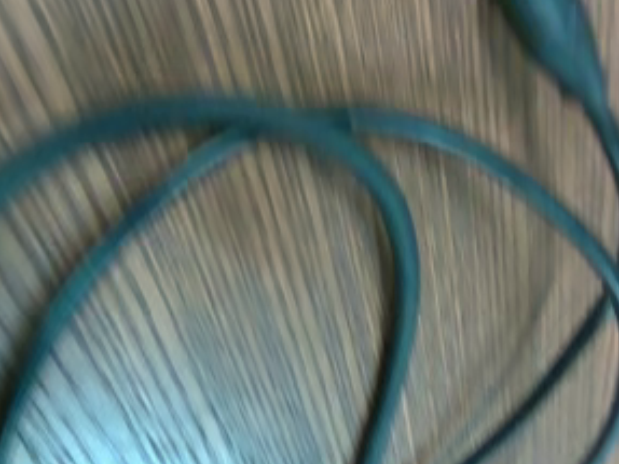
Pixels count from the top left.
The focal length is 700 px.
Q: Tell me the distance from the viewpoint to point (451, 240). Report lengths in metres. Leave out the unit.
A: 0.127
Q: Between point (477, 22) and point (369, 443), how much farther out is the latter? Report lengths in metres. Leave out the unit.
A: 0.023
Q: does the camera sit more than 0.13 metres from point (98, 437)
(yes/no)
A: No
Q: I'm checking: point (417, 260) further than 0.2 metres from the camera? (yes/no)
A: No
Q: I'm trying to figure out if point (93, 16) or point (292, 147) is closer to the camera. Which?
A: point (93, 16)
